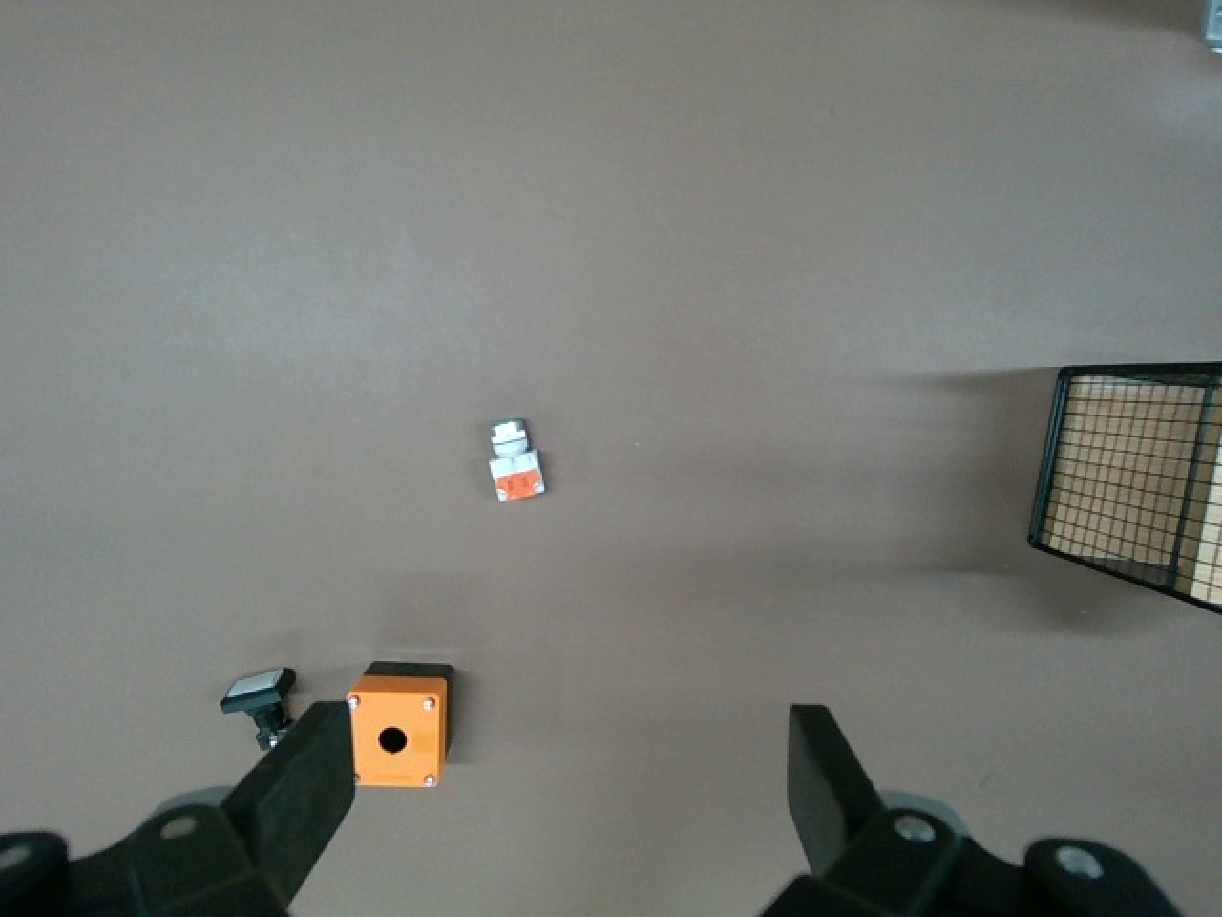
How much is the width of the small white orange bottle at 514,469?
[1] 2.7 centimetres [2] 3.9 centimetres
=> 2
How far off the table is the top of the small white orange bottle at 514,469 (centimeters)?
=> 2.4 centimetres
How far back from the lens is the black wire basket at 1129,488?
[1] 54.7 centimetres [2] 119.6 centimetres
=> 1
